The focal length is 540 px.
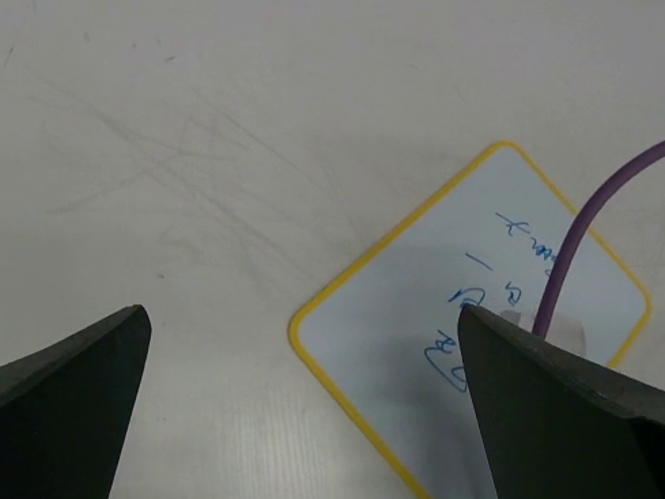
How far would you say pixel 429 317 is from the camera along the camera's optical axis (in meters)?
0.41

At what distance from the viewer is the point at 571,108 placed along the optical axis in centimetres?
56.8

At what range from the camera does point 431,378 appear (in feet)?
1.30

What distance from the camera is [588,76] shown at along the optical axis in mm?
596

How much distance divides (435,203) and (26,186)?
314mm

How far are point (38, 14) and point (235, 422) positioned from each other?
346 millimetres

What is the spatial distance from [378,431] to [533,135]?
0.33 meters

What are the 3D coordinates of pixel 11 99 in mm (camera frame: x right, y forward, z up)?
(-231, 372, 108)

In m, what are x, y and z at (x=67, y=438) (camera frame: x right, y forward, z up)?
(-0.050, 0.097, -0.036)

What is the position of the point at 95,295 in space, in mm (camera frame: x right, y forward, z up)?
(-156, 342, -30)

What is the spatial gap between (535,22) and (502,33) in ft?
0.18

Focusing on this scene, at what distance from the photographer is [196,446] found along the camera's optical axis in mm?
331

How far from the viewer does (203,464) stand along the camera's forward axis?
32.8 centimetres

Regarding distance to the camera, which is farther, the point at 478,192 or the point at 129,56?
the point at 478,192

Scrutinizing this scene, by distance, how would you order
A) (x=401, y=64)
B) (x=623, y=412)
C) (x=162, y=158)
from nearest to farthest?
(x=623, y=412)
(x=162, y=158)
(x=401, y=64)

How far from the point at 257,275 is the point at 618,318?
0.33 m

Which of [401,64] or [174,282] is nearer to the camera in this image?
[174,282]

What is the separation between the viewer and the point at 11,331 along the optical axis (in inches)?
12.54

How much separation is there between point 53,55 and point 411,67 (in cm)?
31.1

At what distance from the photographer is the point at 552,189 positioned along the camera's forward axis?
1.685ft

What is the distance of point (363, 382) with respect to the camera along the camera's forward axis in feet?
1.24

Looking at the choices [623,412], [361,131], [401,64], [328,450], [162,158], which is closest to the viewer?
[623,412]

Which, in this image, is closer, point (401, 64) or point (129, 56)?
point (129, 56)
